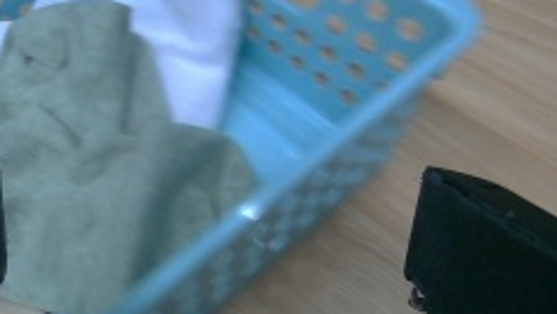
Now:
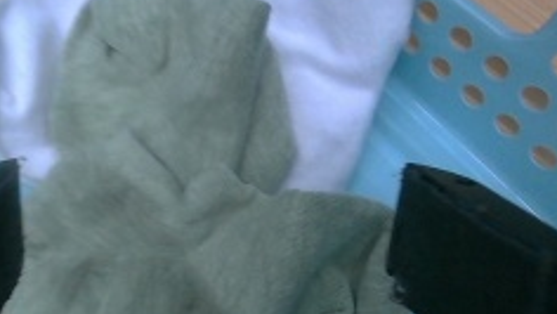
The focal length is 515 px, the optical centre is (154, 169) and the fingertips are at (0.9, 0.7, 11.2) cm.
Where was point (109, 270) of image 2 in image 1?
[29, 206]
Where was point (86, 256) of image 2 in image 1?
[11, 197]
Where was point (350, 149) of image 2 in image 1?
[212, 110]
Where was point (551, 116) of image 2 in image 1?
[339, 65]
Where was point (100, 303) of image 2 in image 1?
[23, 232]
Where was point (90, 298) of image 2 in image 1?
[16, 229]
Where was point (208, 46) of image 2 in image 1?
[89, 39]
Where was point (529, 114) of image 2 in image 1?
[328, 67]
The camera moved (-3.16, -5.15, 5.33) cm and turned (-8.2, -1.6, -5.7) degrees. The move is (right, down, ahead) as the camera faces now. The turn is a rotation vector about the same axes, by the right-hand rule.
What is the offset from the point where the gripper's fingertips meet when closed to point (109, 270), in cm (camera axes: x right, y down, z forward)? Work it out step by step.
Match in image 1: (29, 206)
Lens distortion: small
Without the rotation = (29, 206) rotated by (8.2, 1.6, 5.7) degrees = (45, 120)
Disparity in y = 120 − 270 = -150 px
Pixels from centre = 120 − 169 = -49 px
Depth = (focal length × move down − pixels from centre × move ahead) ÷ disparity = (515 × (-5.15) − (-49) × 5.33) ÷ (-150) = (-2652.25 − (-261.17)) ÷ (-150) = -2391.08 ÷ (-150) = 15.9 cm
Right of the camera = (x − centre x) × depth ÷ focal length = (109 − 154) × 15.9 ÷ 515 = -1.4 cm
Down from the camera = (y − centre y) × depth ÷ focal length = (270 − 169) × 15.9 ÷ 515 = 3.1 cm
From the fingertips = (right, down, depth) − fingertips = (-1.4, 3.1, 15.9) − (0.9, 0.7, 11.2) = (-2.3, 2.4, 4.7) cm
Would the fingertips close on that exact spot? no
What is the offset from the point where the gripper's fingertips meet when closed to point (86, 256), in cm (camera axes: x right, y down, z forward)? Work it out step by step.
Match in image 1: (11, 197)
Lens distortion: small
Without the rotation = (11, 197) rotated by (8.2, 1.6, 5.7) degrees = (27, 110)
Disparity in y = 110 − 256 = -146 px
Pixels from centre = 110 − 169 = -59 px
Depth = (focal length × move down − pixels from centre × move ahead) ÷ disparity = (515 × (-5.15) − (-59) × 5.33) ÷ (-146) = (-2652.25 − (-314.47)) ÷ (-146) = -2337.78 ÷ (-146) = 16.0 cm
Right of the camera = (x − centre x) × depth ÷ focal length = (86 − 154) × 16.0 ÷ 515 = -2.1 cm
Down from the camera = (y − centre y) × depth ÷ focal length = (256 − 169) × 16.0 ÷ 515 = 2.7 cm
From the fingertips = (right, down, depth) − fingertips = (-2.1, 2.7, 16.0) − (0.9, 0.7, 11.2) = (-3.0, 2.0, 4.8) cm
Would the fingertips close on that exact spot? no
